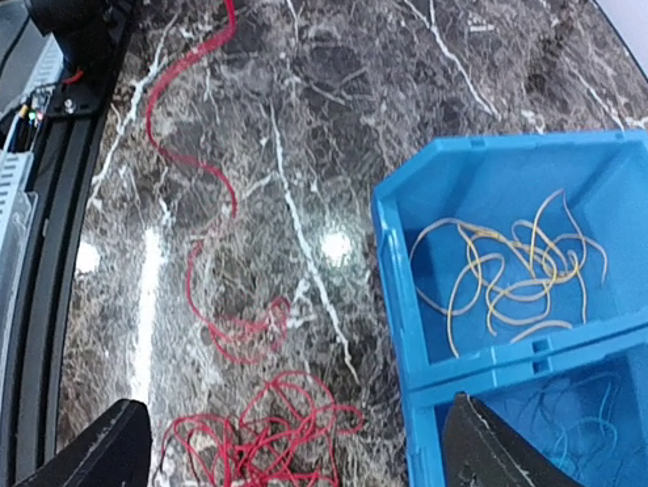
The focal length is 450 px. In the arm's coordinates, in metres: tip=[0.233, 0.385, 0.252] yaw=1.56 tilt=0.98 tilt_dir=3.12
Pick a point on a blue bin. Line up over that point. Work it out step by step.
Blue bin: pixel (489, 183)
Going straight down, the gripper lands at: (294, 436)
Offset right in the picture ≈ 0.149 m
Offset up in the picture ≈ 0.173 m
Picture right, in the arm's axes = (cos(yaw), sin(yaw)) = (cos(1.56), sin(1.56)) = (0.011, 1.000)
Picture up, in the arm's axes = (-sin(yaw), cos(yaw)) = (-1.000, 0.011)
Move = offset right × picture right + offset up × picture up = 0.149 × (0.011, 1.000) + 0.173 × (-1.000, 0.011) = (-0.171, 0.151) m
New position = tip + move = (0.233, 0.385) + (-0.171, 0.151) = (0.062, 0.536) m
Distance to move = √((-0.171)² + 0.151²) = 0.228 m
Lined up to begin with (within 0.02 m)? 0.228 ≥ 0.02, so no
